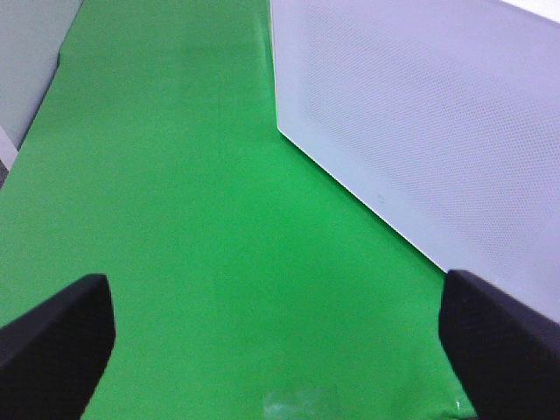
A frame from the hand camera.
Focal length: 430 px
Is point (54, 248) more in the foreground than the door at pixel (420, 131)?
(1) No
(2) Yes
(1)
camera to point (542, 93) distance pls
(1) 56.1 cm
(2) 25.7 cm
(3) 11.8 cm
(2)
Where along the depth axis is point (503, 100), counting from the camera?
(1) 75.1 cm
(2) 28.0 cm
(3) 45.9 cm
(2)
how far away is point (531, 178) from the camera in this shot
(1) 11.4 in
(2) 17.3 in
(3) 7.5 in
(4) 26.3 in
(1)
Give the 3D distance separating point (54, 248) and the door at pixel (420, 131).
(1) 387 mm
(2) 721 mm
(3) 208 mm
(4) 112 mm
(1)
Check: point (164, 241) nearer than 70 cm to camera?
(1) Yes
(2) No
(1)
